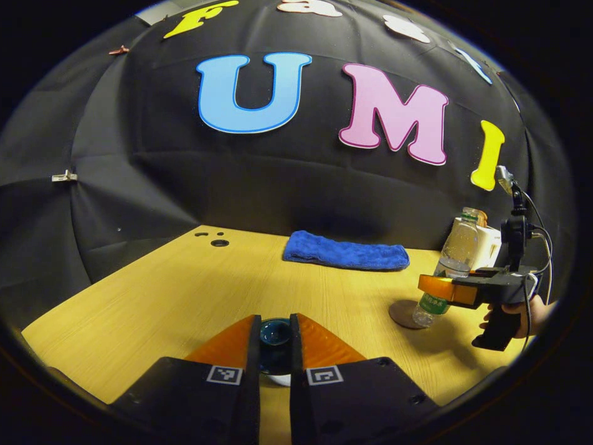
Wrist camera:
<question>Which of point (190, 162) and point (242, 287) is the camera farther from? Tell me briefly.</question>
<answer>Point (190, 162) sits farther back.</answer>
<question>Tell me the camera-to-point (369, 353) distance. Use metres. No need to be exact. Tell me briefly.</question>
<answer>Point (369, 353) sits about 0.21 m away.</answer>
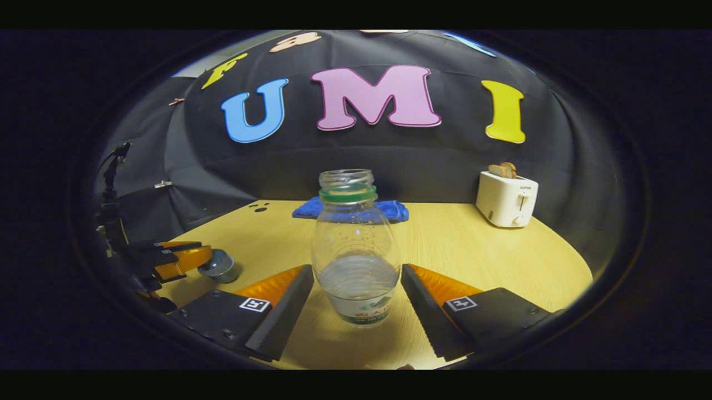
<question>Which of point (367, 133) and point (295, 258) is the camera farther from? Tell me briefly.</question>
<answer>Point (367, 133) sits farther back.</answer>
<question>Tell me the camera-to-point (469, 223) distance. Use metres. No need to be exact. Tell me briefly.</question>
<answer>Point (469, 223) sits about 0.45 m away.</answer>
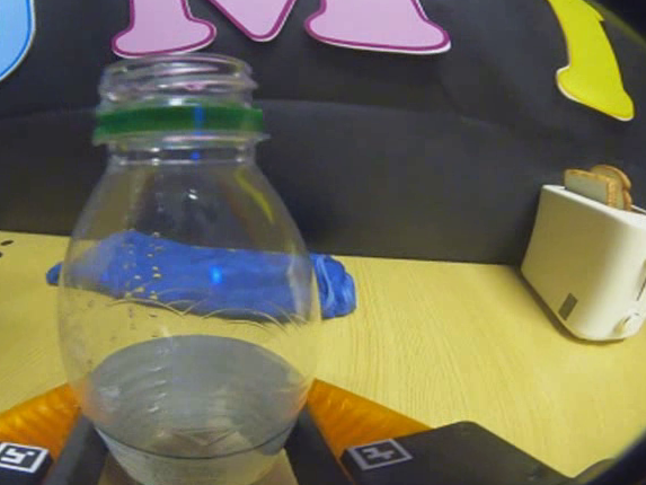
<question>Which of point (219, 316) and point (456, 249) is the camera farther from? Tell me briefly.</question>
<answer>Point (456, 249) sits farther back.</answer>
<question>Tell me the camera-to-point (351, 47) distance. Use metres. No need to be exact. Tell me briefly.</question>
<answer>Point (351, 47) sits about 0.33 m away.</answer>
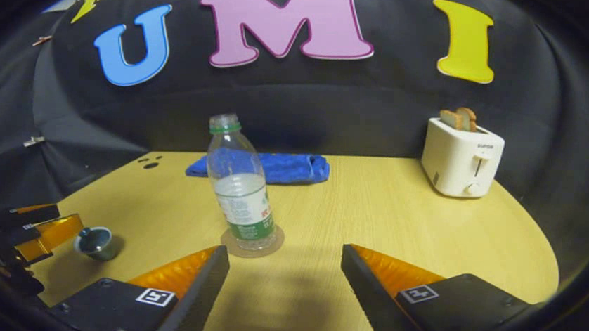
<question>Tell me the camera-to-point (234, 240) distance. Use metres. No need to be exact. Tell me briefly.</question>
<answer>Point (234, 240) sits about 0.31 m away.</answer>
